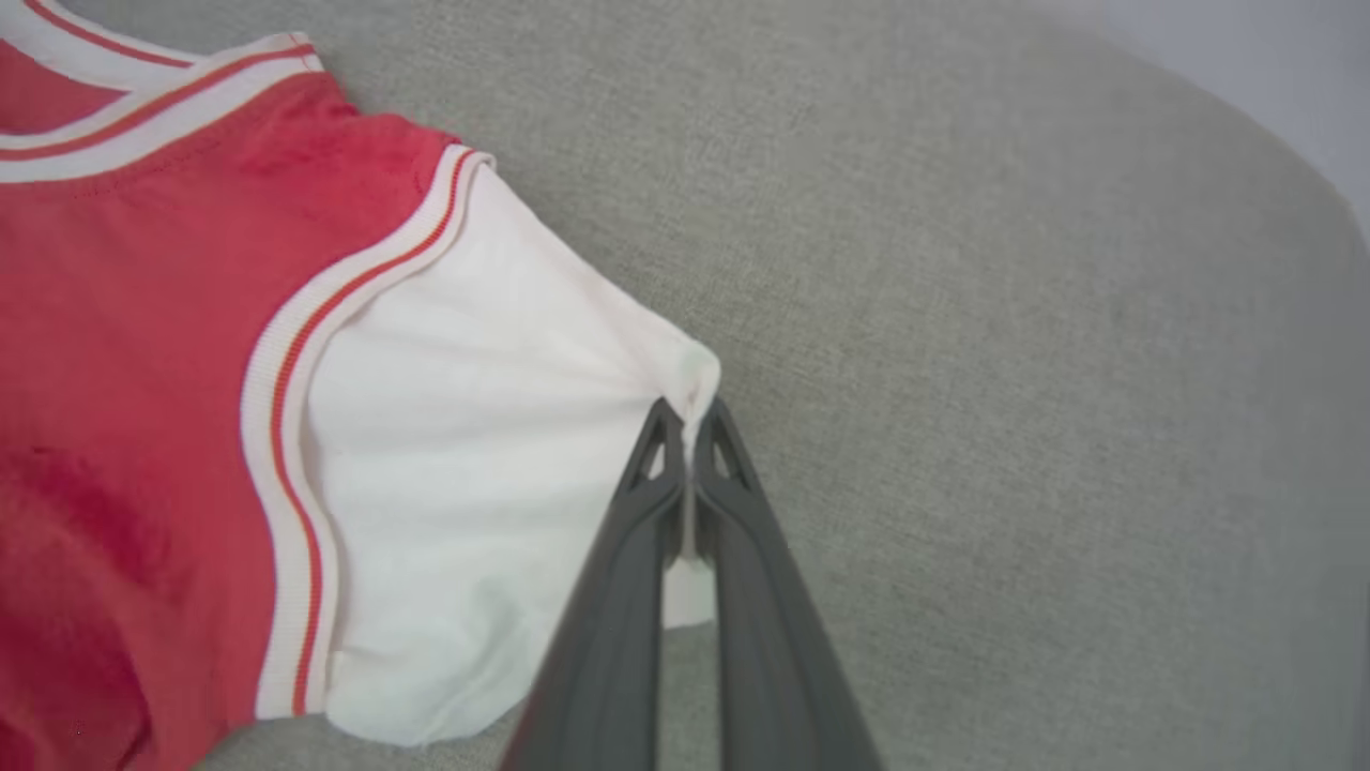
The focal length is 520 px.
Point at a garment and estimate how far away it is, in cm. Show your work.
Pixel: (335, 378)
Edge pixels: (359, 115), (359, 732)
Size in pixels = 732 - 115 = 617 px
True size: about 17.8 cm
Depth = focal length * true size / size in pixels = 520 * 17.8 / 617 = 15.0 cm
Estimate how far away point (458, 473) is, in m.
0.138
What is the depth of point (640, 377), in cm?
12.9
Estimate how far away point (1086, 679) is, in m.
0.162
